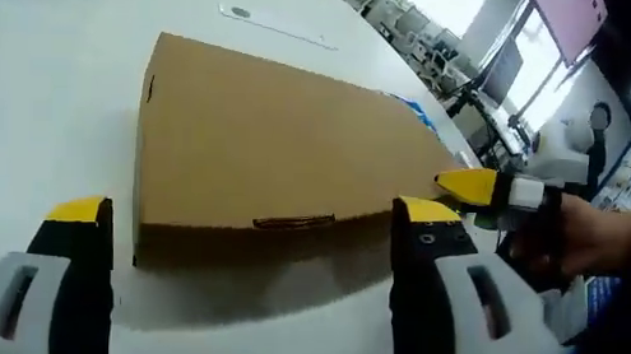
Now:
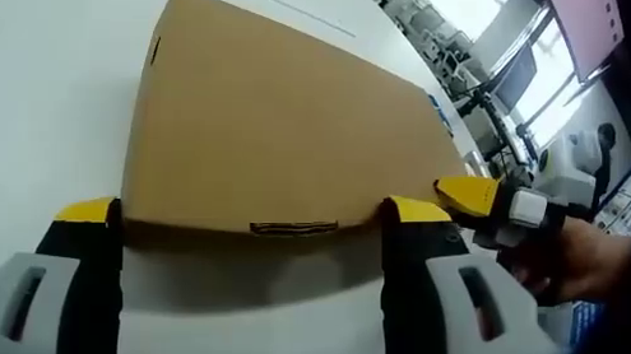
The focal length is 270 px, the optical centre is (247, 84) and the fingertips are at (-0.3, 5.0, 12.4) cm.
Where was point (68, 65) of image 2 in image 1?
[68, 102]
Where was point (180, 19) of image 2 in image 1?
[170, 62]
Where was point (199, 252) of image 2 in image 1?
[200, 269]
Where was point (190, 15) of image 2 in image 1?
[179, 63]
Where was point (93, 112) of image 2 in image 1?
[96, 144]
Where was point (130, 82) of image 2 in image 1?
[128, 114]
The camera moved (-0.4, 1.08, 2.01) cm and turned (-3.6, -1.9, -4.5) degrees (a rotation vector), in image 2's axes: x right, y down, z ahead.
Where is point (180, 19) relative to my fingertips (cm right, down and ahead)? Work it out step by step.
In image 1: (170, 62)
Lens distortion: too large to triangulate
Depth by eye ~ 14.4 cm
Right of the camera ~ -3.8 cm
Down from the camera ~ -3.6 cm
Offset = (right, down, depth) - fingertips = (-3.8, -3.6, 14.4) - (-0.3, 5.0, 12.4) = (-3.5, -8.6, 2.0) cm
Is that point where the fingertips would close? no
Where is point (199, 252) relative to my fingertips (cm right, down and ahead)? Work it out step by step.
In image 1: (200, 269)
Lens distortion: too large to triangulate
Depth by eye ~ 14.7 cm
Right of the camera ~ -3.1 cm
Down from the camera ~ 10.8 cm
Offset = (right, down, depth) - fingertips = (-3.1, 10.8, 14.7) - (-0.3, 5.0, 12.4) = (-2.8, 5.8, 2.3) cm
Is that point where the fingertips would close? no
